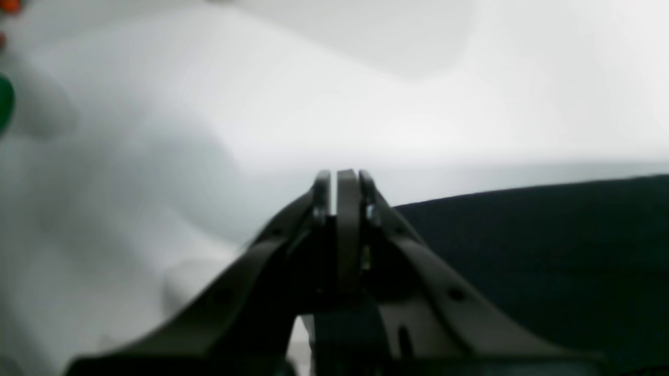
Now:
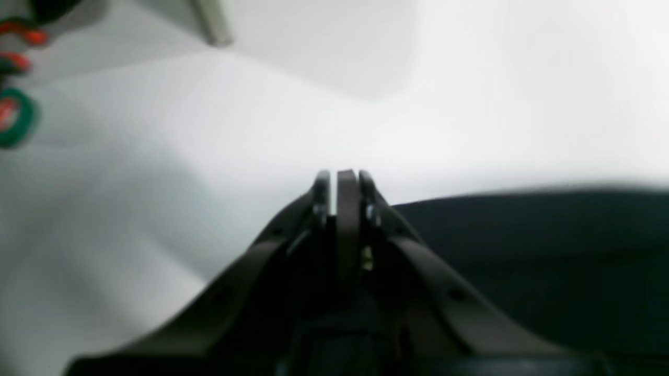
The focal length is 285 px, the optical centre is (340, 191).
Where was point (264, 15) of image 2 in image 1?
out of view
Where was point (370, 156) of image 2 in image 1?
[400, 159]
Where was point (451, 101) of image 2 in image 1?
[500, 87]
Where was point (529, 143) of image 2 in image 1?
[591, 140]
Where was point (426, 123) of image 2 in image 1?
[467, 116]
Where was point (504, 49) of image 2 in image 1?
[568, 17]
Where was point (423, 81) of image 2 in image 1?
[465, 61]
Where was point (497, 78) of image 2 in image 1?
[557, 56]
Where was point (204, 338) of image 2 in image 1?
on the gripper
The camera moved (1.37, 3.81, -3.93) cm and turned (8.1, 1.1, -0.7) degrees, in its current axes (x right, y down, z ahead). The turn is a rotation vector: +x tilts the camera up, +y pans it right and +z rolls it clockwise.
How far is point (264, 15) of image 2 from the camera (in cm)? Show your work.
In image 1: out of view, so can't triangulate
Depth by eye ≈ 29.0 cm
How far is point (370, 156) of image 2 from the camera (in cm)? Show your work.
In image 1: (400, 159)
Lens distortion: small
With the camera's turn undone = (400, 159) rotated by (-8.1, -1.1, 0.7) degrees = (394, 200)
Disparity in y = 200 - 156 = 44 px
Pixels from centre = 200 - 191 = 9 px
Depth = (focal length * move down - pixels from centre * move ahead) / disparity = (285 * 3.81 - 9 * (-3.93)) / 44 = (1085.85 - (-35.37)) / 44 = 1121.22 / 44 = 25.5 cm
